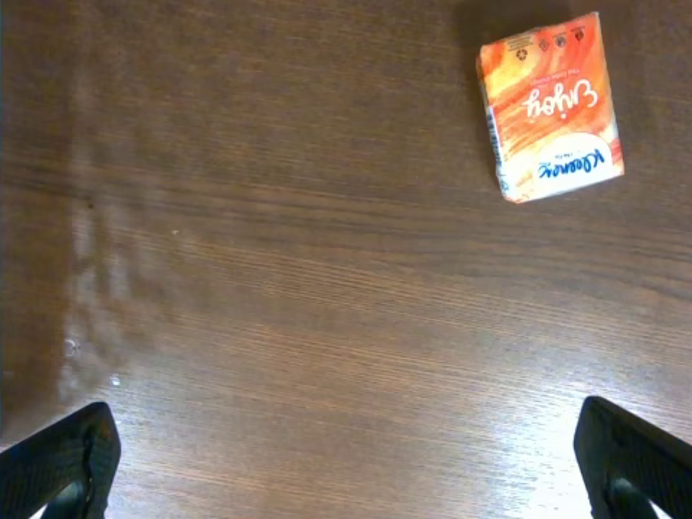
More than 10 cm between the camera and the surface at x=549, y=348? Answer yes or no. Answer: Yes
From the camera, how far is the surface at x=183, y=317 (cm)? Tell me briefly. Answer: Roughly 28.6 cm.
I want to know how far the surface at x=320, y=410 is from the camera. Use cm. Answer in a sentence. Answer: I'd estimate 29.4 cm.
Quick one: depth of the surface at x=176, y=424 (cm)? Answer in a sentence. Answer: The depth is 30.5 cm.
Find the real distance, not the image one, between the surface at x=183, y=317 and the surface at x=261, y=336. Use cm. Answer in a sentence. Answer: I get 4.9 cm.
